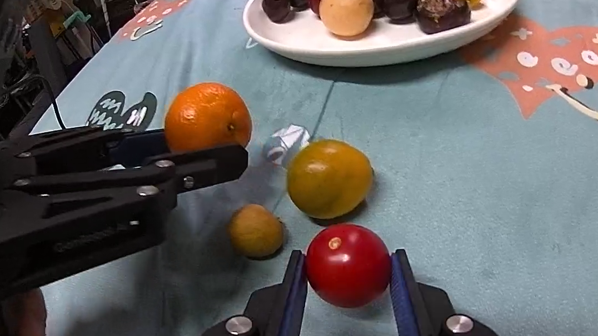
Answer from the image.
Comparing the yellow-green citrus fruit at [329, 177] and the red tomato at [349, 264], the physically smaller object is the red tomato.
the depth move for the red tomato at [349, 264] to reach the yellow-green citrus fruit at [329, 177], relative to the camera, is farther
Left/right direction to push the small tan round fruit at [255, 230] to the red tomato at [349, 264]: right.
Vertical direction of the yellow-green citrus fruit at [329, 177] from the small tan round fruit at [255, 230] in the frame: up
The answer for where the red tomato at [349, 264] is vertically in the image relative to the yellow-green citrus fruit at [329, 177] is down.
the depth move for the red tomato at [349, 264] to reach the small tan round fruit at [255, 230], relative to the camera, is farther
